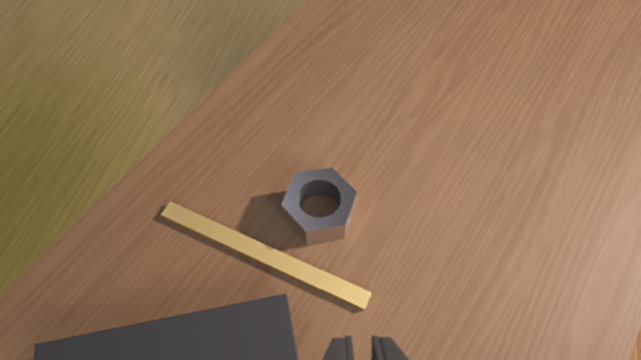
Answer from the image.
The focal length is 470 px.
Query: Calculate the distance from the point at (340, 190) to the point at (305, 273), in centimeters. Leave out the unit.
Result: 5
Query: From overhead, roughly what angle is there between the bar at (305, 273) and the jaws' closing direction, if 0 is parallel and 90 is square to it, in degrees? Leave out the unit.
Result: 26
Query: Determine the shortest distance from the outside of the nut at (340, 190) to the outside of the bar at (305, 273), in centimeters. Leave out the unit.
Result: 1
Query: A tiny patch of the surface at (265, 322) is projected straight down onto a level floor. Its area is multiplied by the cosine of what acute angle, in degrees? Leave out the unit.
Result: 0
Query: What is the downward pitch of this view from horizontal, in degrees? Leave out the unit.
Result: 61
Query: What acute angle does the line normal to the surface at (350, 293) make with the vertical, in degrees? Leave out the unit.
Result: 0
